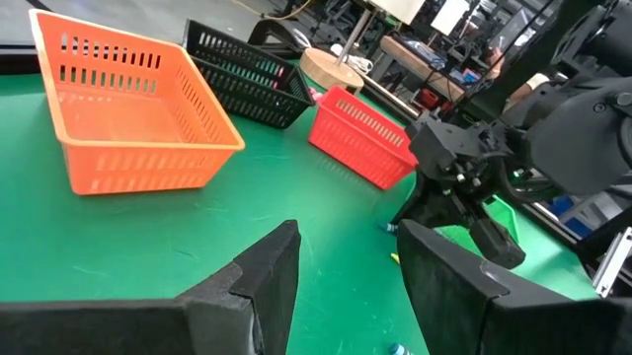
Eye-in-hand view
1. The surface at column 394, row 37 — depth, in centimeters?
184.1
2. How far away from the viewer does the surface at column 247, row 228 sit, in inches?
10.3
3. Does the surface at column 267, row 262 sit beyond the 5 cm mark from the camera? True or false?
true
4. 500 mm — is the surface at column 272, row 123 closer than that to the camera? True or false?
true
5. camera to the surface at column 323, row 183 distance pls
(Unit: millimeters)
372
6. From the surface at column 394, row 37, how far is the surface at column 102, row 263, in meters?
1.955
